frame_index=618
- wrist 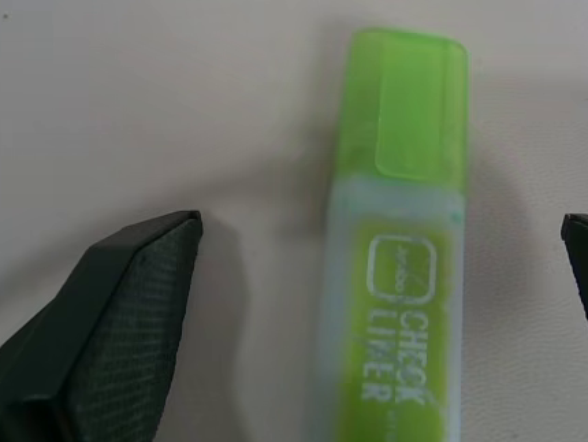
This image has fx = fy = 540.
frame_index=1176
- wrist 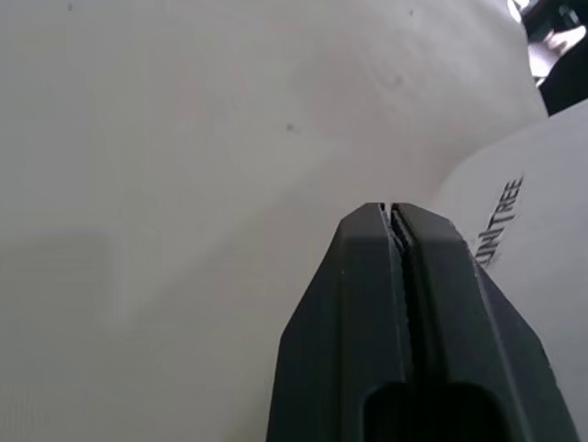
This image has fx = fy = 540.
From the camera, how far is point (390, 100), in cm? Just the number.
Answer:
27.6
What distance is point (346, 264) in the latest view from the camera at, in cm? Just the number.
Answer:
7.2
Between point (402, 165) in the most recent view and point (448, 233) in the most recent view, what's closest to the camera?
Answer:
point (448, 233) in the most recent view
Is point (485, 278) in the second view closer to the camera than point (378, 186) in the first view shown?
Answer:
yes
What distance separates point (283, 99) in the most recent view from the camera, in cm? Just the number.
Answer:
23.1
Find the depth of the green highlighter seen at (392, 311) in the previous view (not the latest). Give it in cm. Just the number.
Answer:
8.5
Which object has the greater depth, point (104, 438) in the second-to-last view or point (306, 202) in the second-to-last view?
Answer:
point (306, 202) in the second-to-last view
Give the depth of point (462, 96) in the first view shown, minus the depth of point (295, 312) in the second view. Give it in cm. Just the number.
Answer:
2.8
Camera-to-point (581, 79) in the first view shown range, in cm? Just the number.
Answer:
11.9
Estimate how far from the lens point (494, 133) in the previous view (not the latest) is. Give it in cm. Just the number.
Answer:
11.4
